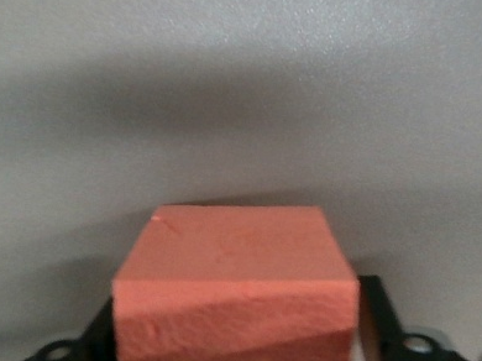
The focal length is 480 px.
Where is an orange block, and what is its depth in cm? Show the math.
Location: (236, 297)
Endpoints: (114, 313), (356, 313)
Size in pixels = 356 − 114 = 242 px
Real size ≈ 5.7 cm
Depth = focal length × real size / size in pixels = 480 × 5.7 / 242 = 11.3 cm
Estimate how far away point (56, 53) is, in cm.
15.7
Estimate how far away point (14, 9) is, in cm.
15.4
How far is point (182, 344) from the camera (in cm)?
11.1
